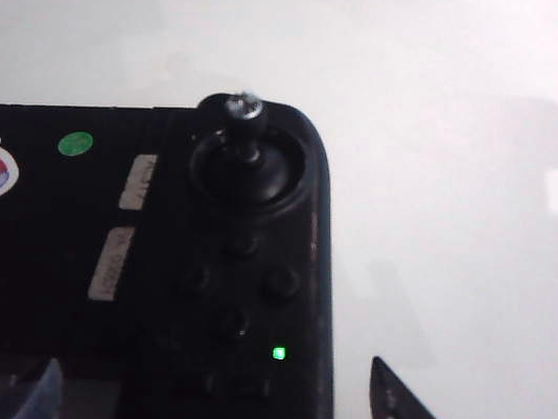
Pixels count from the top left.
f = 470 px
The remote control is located 31mm from the end effector's fingertips.
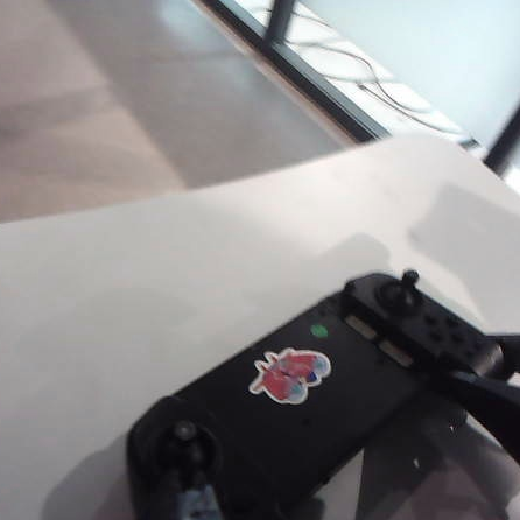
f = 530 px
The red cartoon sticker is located 197mm from the end effector's fingertips.
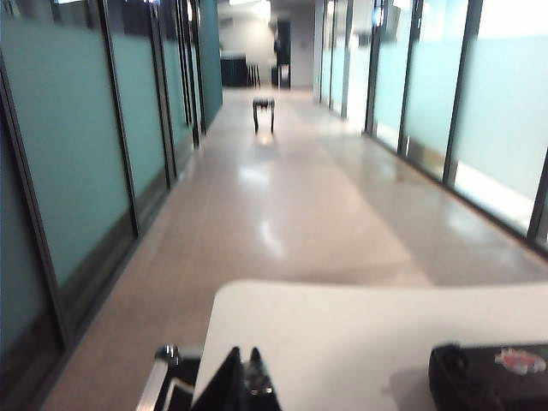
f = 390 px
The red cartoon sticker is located 446mm from the end effector's fingertips.
